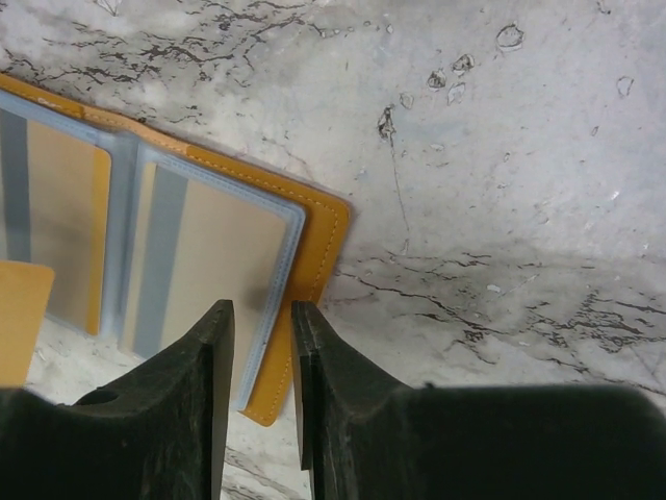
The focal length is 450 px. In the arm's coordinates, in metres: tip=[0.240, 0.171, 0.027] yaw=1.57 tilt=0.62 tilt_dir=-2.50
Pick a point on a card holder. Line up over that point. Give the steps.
Card holder: at (95, 135)
Where the gripper would land: (277, 293)
Gap right in the image ≈ -0.065 m
Gap up in the image ≈ 0.052 m
Image right, in the arm's axes = (cos(yaw), sin(yaw)) = (cos(1.57), sin(1.57)) = (0.001, 1.000)
Image up, in the arm's axes = (-sin(yaw), cos(yaw)) = (-1.000, 0.001)
Move = gap right × image right + gap up × image up = -0.065 × (0.001, 1.000) + 0.052 × (-1.000, 0.001) = (-0.052, -0.065) m
New position = tip + move = (0.240, 0.171) + (-0.052, -0.065) = (0.188, 0.106) m
Length of the move = √((-0.052)² + (-0.065)²) = 0.083 m
Lined up before moving (within 0.02 m)? 0.083 ≥ 0.02, so no
